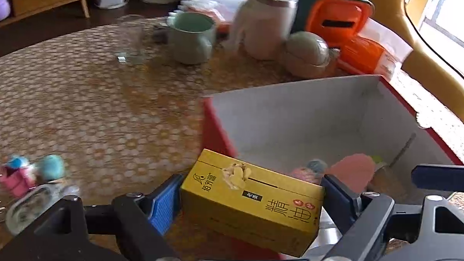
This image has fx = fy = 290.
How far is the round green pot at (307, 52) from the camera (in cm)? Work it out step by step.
True size ≈ 9.7 cm
Opposite edges: (279, 61), (329, 49)
Apparent size = √((329 − 279)² + (61 − 49)²) = 51 px
Distance = focal length × true size / apparent size = 290 × 9.7 / 51 = 55.2 cm
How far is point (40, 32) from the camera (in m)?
1.30
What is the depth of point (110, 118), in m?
0.39
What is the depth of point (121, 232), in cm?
7.8
